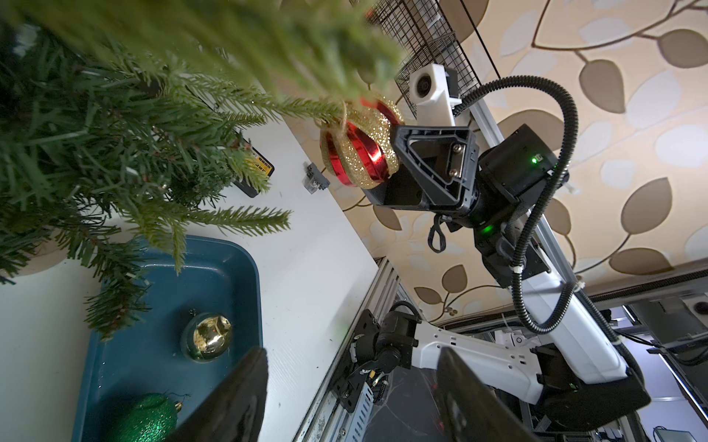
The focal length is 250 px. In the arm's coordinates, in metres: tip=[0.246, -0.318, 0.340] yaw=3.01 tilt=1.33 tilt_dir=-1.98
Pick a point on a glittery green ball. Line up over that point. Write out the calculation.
Glittery green ball: pixel (148, 421)
Going straight down, the gripper lands at: (141, 418)
Offset right in the picture ≈ 0.006 m
Offset up in the picture ≈ -0.002 m
Picture right, in the arm's axes = (cos(yaw), sin(yaw)) = (cos(3.01), sin(3.01)) = (-0.991, 0.131)
Picture up, in the arm's axes = (-sin(yaw), cos(yaw)) = (-0.131, -0.991)
Move = offset right × picture right + offset up × picture up = 0.006 × (-0.991, 0.131) + (-0.002) × (-0.131, -0.991) = (-0.006, 0.003) m
New position = tip + move = (0.246, -0.318) + (-0.006, 0.003) = (0.240, -0.315) m
Length of the move = √((-0.006)² + 0.003²) = 0.007 m
Already lined up (within 0.02 m)? 0.007 < 0.02, so yes
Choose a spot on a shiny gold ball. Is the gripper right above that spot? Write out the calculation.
Shiny gold ball: pixel (205, 341)
Going straight down, the gripper lands at: (141, 418)
Offset right in the picture ≈ 0.033 m
Offset up in the picture ≈ 0.073 m
Picture right, in the arm's axes = (cos(yaw), sin(yaw)) = (cos(3.01), sin(3.01)) = (-0.991, 0.131)
Picture up, in the arm's axes = (-sin(yaw), cos(yaw)) = (-0.131, -0.991)
Move = offset right × picture right + offset up × picture up = 0.033 × (-0.991, 0.131) + 0.073 × (-0.131, -0.991) = (-0.042, -0.068) m
New position = tip + move = (0.246, -0.318) + (-0.042, -0.068) = (0.204, -0.386) m
Length of the move = √((-0.042)² + (-0.068)²) = 0.080 m
Lined up (within 0.02 m)? 0.080 ≥ 0.02, so no
